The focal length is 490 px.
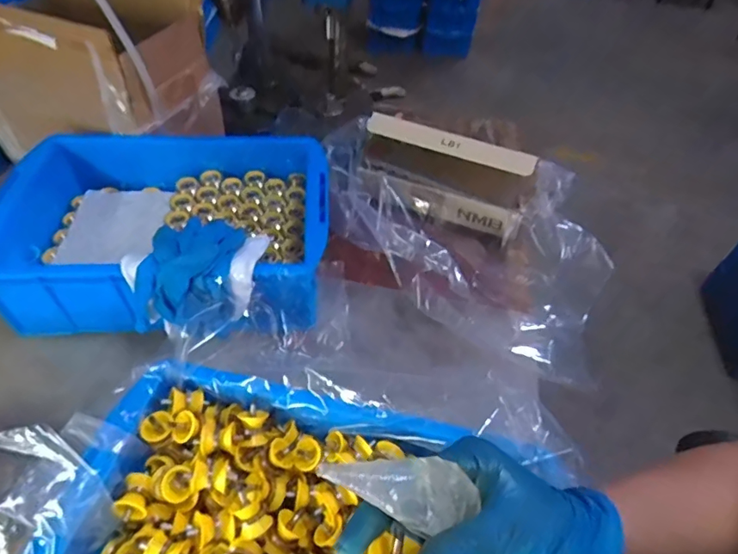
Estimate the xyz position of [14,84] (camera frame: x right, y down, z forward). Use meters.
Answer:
(-0.450, -0.244, 0.621)

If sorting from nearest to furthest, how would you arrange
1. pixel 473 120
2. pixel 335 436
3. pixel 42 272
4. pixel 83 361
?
1. pixel 335 436
2. pixel 42 272
3. pixel 83 361
4. pixel 473 120

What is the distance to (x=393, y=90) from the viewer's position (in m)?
1.920

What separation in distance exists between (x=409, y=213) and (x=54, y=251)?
43.6cm

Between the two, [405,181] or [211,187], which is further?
[405,181]

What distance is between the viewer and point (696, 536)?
0.290 meters

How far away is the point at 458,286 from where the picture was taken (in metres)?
0.546

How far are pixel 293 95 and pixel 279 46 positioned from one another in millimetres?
974

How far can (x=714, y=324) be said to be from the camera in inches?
45.31

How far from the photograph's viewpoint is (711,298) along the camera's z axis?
1176mm

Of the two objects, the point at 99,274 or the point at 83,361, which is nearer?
the point at 99,274

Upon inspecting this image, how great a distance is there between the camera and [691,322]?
3.769 feet

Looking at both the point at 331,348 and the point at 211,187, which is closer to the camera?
the point at 331,348

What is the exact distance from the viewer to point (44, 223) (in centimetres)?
57.9

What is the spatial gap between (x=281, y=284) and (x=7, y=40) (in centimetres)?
45.5

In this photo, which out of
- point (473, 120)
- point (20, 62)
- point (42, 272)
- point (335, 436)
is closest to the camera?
point (335, 436)

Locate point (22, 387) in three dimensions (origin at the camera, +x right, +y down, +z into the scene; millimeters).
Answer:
(-361, 115, 509)

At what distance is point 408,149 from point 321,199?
6.80 inches

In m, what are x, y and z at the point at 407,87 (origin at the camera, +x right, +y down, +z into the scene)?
(0.144, -0.714, 1.837)

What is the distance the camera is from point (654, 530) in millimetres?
293

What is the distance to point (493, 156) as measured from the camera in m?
0.614

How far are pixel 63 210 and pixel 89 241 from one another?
6.8 cm

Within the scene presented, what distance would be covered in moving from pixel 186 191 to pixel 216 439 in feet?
1.170
